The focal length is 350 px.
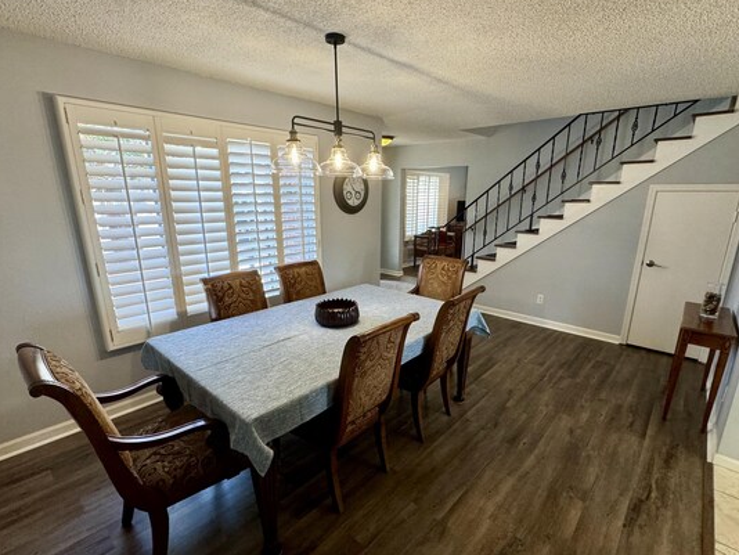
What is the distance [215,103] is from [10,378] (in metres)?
2.33

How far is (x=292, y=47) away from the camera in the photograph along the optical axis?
2260mm

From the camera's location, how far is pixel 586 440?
2.32 m

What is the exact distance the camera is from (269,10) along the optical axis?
71.5 inches

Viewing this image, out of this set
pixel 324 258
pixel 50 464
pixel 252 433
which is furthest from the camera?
pixel 324 258

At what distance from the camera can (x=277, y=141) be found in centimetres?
332

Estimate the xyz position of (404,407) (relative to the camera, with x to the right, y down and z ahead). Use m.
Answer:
(0.29, 1.05, 2.79)

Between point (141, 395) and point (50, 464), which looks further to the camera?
point (141, 395)

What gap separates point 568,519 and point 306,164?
2.45 meters

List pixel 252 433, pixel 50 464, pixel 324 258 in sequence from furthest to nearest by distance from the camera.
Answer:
pixel 324 258 → pixel 50 464 → pixel 252 433

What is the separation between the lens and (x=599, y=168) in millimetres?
4274

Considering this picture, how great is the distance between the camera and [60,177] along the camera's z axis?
2317 mm

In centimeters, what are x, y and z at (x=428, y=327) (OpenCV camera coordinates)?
(40, 34, 235)

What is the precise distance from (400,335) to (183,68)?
8.28 ft

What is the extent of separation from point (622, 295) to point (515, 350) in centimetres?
139

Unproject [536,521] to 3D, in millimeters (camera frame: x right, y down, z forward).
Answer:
(861, 1255, 1740)

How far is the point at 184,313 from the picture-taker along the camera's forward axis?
2901 mm

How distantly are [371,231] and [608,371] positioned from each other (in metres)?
2.92

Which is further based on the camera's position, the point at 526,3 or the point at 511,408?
the point at 511,408

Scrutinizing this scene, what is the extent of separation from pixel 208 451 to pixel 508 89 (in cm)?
333

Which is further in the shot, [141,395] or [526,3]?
[141,395]

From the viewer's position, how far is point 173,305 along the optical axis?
2.83 m

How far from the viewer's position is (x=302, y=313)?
8.74 feet
